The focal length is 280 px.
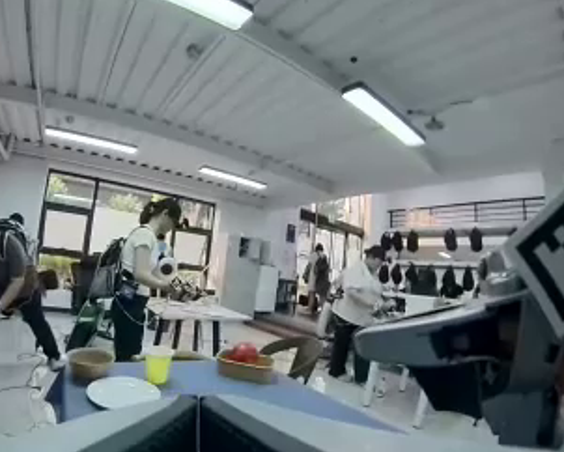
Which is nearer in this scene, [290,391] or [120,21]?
[290,391]

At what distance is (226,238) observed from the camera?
204.38 inches

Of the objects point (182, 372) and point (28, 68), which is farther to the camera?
point (28, 68)

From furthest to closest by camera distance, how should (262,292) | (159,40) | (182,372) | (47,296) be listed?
(262,292), (47,296), (159,40), (182,372)

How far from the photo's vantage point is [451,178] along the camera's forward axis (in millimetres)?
4300

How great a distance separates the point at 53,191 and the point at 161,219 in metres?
3.546

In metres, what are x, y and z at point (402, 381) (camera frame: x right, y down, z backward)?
(1.411, 1.652, -2.894)

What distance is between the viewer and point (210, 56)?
233.4cm

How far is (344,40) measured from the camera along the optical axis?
2141mm

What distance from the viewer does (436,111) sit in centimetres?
299.2

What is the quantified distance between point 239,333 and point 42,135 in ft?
15.410

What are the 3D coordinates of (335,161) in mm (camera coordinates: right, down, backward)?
(846, -1006, -4568)

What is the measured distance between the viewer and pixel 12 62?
181.7 centimetres

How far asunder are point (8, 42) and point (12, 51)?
0.461 ft

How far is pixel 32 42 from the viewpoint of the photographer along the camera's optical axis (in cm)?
164.6

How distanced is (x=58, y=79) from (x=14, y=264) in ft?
6.944

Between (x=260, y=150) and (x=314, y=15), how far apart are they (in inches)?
98.00

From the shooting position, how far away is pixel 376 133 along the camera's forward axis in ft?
11.901

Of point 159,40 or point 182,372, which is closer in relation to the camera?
point 182,372

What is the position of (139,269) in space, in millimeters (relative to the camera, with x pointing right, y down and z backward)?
(-869, 264, -1566)

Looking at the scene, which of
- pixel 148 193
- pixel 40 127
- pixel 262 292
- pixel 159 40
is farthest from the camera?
pixel 262 292

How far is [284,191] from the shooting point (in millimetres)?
5450

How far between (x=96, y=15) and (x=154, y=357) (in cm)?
251.6
